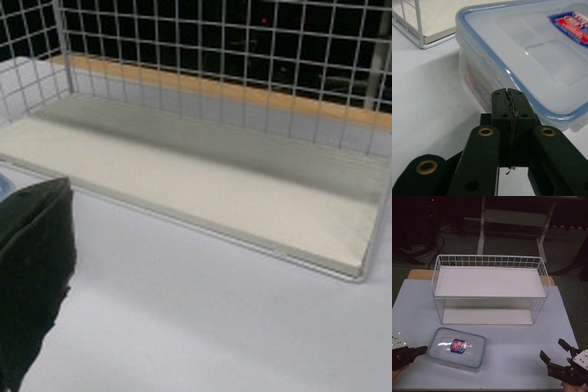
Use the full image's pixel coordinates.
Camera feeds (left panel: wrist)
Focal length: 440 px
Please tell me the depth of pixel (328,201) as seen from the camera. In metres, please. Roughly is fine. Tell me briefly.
Pixel (328,201) sits 0.35 metres from the camera.
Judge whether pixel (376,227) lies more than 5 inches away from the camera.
yes
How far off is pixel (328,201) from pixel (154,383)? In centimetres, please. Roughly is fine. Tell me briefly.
The direct distance between pixel (154,383) and pixel (328,201) works out to 20 centimetres.
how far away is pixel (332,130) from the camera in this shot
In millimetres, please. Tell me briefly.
The camera sees pixel (332,130) at a depth of 460 millimetres.
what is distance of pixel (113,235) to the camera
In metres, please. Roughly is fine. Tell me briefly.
Relative to the camera, pixel (113,235) sits at a depth of 0.35 metres.
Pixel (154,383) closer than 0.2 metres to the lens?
no
